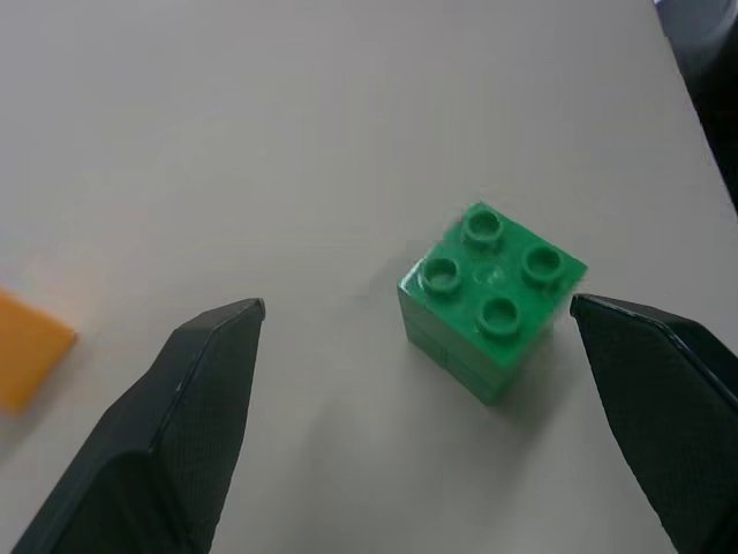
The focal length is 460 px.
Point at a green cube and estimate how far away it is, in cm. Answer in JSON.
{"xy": [486, 289], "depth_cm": 10.4}
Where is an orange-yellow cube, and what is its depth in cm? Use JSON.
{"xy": [35, 341], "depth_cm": 14.3}
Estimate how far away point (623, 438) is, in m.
0.084
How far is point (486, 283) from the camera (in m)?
0.105
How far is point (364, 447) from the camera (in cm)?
12.0
